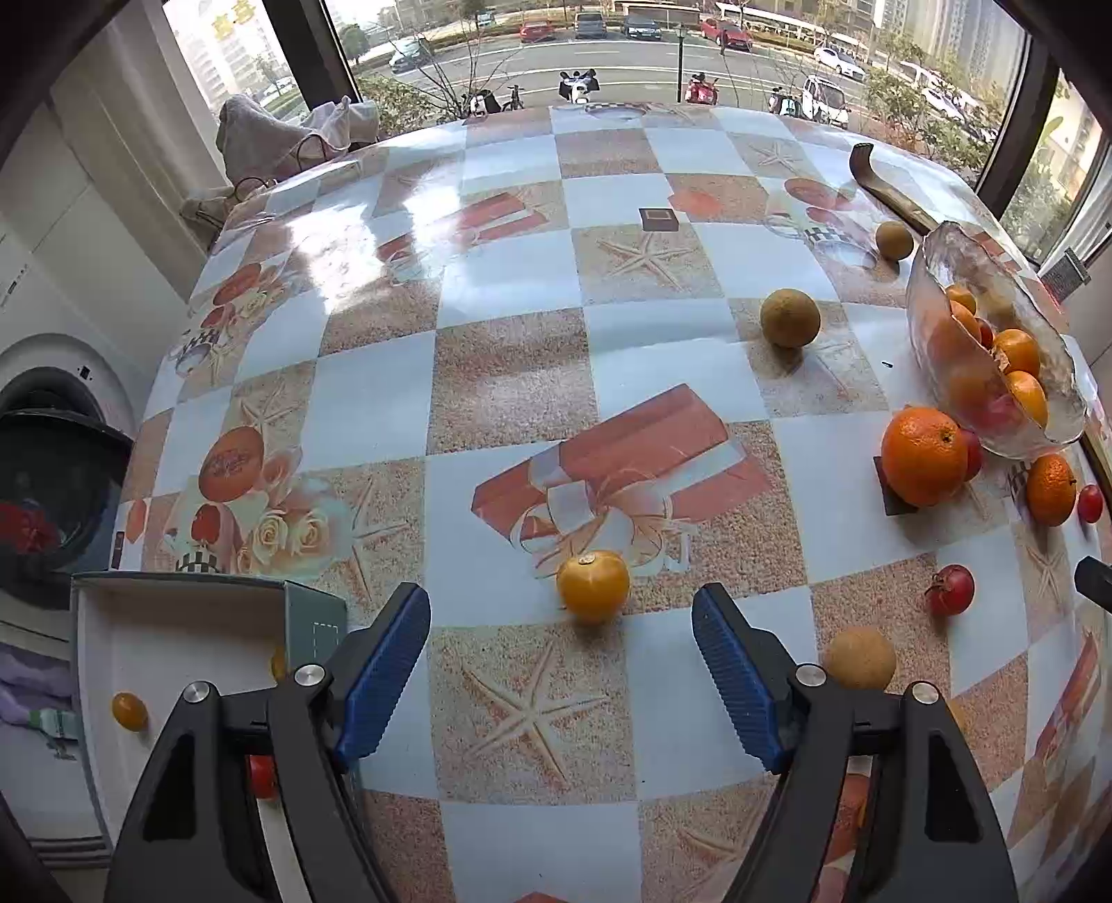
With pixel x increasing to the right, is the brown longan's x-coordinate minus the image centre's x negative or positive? positive
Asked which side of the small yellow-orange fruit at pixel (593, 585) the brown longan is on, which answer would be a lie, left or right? left
